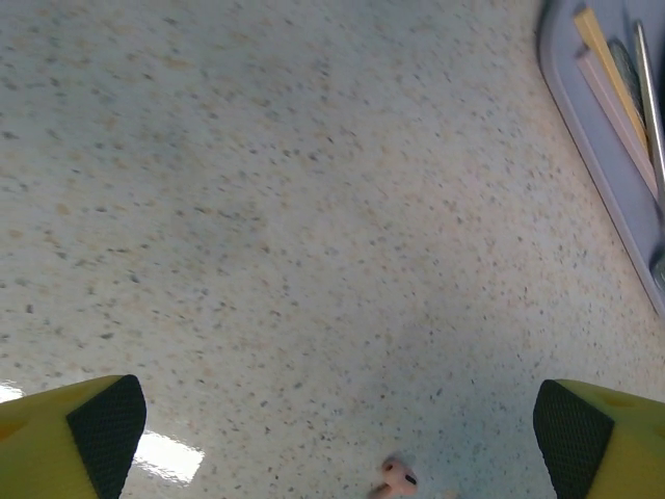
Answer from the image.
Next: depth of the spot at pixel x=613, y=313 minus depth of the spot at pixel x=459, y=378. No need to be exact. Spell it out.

Two inches.

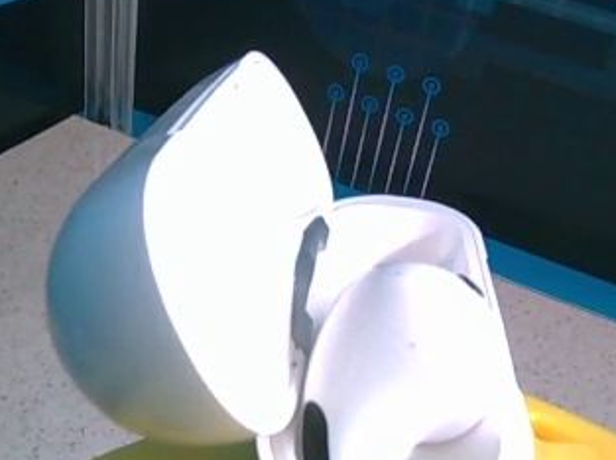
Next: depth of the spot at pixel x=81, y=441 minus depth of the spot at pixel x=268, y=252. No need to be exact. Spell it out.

Seventeen inches.

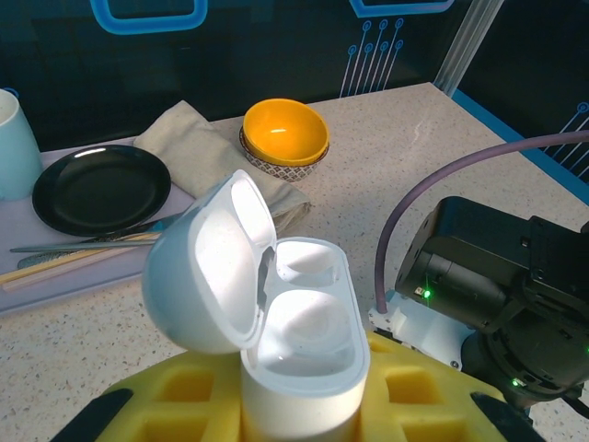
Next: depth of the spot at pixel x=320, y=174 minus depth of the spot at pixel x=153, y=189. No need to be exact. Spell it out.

Three inches.

